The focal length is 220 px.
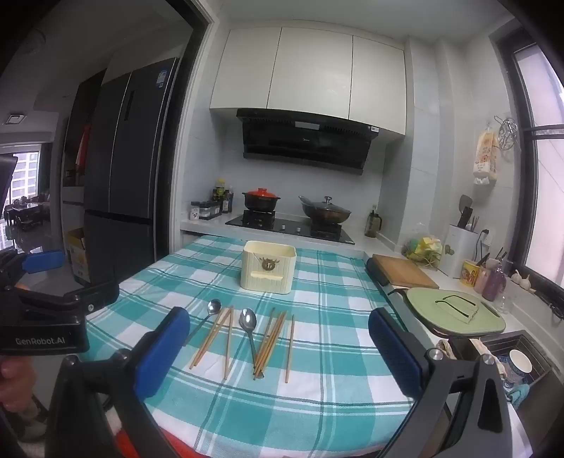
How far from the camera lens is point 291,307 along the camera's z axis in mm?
584

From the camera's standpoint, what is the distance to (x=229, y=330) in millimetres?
450

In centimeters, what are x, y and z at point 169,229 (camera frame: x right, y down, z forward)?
(-59.9, -8.0, 108.4)

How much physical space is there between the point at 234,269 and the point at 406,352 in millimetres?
738

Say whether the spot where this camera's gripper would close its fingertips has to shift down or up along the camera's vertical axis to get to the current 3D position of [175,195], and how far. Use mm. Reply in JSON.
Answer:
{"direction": "up", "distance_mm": 291}

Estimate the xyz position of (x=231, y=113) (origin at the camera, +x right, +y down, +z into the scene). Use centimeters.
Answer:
(-30.8, -86.6, 123.3)

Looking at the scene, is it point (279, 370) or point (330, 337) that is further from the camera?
point (330, 337)

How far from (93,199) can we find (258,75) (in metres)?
1.426

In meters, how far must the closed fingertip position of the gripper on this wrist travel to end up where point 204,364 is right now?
0.311

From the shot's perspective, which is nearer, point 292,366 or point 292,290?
point 292,366

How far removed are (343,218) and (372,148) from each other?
26.65 inches

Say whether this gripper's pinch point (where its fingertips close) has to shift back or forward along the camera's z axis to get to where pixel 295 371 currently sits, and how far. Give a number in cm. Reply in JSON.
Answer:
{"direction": "forward", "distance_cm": 22.7}

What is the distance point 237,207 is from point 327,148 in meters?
0.812

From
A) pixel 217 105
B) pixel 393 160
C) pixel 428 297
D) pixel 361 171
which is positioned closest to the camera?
pixel 428 297

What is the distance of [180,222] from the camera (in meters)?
1.125

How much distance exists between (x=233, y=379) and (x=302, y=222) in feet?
4.385

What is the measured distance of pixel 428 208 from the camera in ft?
3.350

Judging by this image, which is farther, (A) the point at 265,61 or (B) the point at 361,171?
(B) the point at 361,171

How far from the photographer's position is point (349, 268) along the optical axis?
937 millimetres

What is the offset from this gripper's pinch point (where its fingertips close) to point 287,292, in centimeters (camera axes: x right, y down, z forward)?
(2.9, 11.3, 52.7)

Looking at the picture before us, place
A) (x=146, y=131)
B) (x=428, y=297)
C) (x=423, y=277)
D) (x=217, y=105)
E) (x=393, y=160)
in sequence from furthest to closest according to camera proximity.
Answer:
(x=393, y=160)
(x=217, y=105)
(x=146, y=131)
(x=423, y=277)
(x=428, y=297)

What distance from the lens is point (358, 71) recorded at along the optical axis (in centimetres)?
96.2

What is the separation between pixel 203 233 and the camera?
1131mm

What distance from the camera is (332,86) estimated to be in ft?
3.345

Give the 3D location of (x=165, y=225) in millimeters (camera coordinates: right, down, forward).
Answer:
(-624, -100, 1082)

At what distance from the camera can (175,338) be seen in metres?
0.093

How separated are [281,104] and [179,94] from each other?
59.0cm
